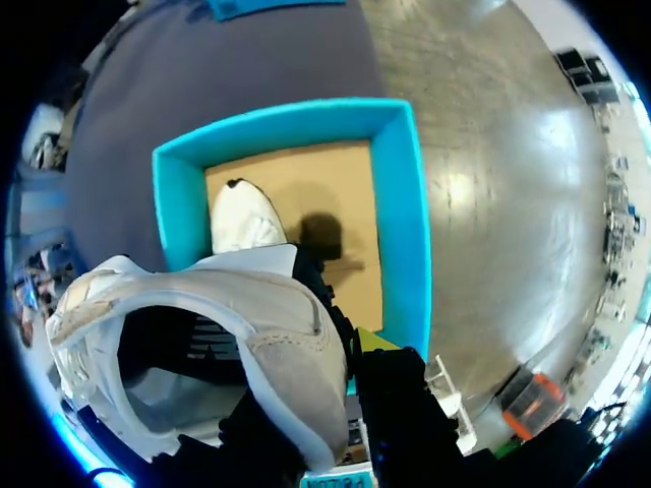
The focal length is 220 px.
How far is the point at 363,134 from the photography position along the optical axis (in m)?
0.292

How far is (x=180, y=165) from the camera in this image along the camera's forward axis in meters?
0.215

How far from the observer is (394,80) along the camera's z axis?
100.1 cm

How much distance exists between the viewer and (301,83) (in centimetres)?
28.7

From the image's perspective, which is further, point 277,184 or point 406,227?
point 277,184

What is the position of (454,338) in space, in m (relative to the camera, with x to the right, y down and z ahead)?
(0.934, 0.722, 1.469)

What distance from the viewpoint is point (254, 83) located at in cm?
27.4

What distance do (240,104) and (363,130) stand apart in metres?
0.223

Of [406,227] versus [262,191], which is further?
[262,191]

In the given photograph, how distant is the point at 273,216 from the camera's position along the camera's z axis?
287 mm

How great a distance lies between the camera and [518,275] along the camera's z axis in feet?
4.812

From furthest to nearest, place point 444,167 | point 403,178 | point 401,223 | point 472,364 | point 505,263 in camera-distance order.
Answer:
1. point 472,364
2. point 505,263
3. point 444,167
4. point 401,223
5. point 403,178

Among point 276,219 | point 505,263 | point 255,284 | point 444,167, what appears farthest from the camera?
point 505,263

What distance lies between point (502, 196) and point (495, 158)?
306 millimetres

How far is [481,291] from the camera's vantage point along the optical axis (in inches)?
55.49

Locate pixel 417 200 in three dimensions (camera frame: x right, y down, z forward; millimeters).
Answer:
(86, -54, 222)

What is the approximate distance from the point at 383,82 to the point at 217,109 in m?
0.309

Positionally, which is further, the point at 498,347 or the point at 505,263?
the point at 498,347

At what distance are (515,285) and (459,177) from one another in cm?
120.8

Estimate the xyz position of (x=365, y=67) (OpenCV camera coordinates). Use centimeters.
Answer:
(4.8, -34.4, 29.2)

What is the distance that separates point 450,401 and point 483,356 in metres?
0.896

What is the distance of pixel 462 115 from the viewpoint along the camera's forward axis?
3.614ft

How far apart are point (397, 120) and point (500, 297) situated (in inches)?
76.35
